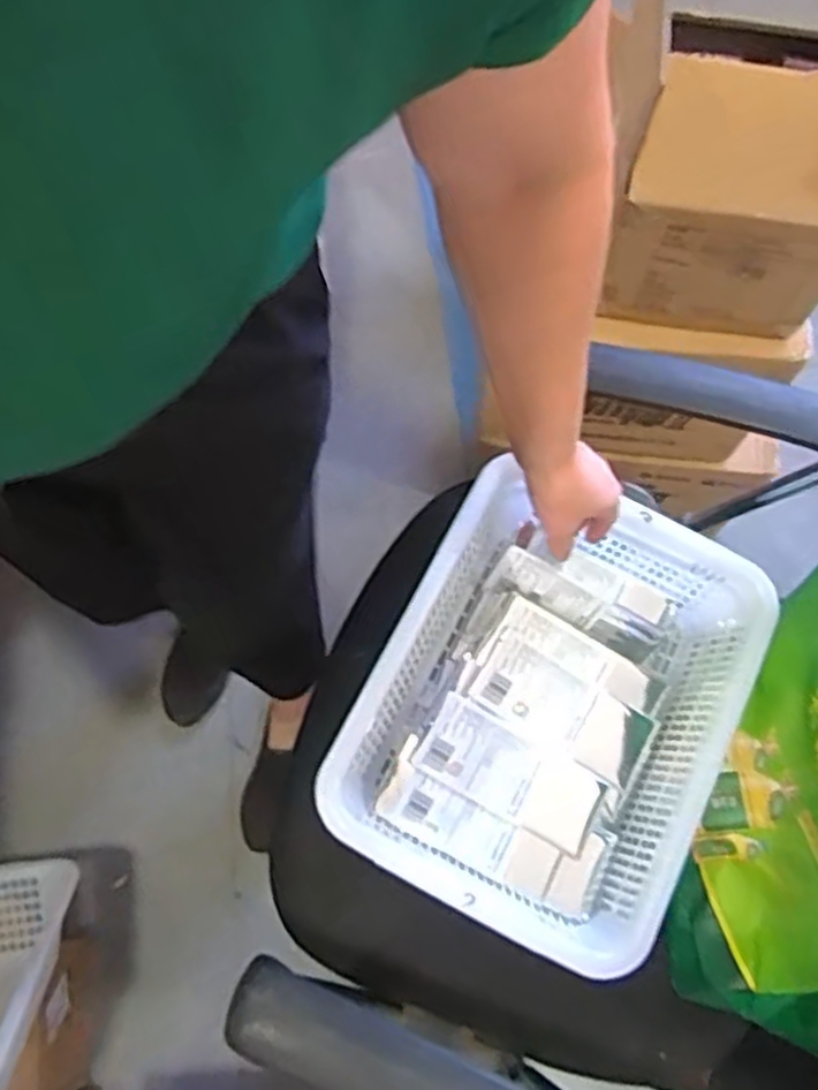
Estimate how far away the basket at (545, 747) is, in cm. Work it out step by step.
Opposite edges: (659, 512), (459, 913)
Physical size ~ 37.5 cm
Size in the image = sqrt((659 - 459)**2 + (913 - 512)**2) = 448 px
Focal length ~ 850 px
Depth = focal length * physical size / size in the image = 850 * 37.5 / 448 = 71.1 cm
